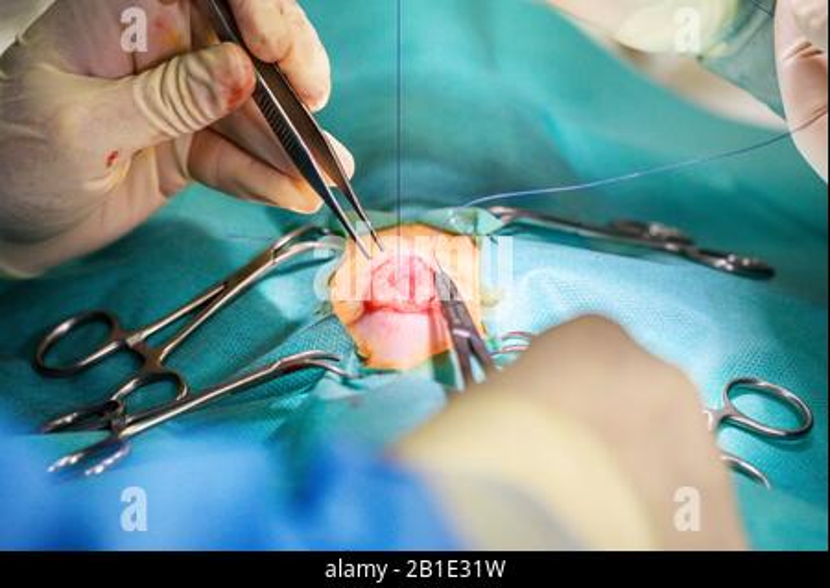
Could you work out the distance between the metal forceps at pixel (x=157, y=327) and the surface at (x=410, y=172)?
9.7 centimeters or so.
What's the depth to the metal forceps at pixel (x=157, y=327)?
It's about 54.0 centimeters away.
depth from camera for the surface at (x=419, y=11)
About 53.4 centimeters from the camera.
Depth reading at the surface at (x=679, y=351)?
It's about 51.7 centimeters away.
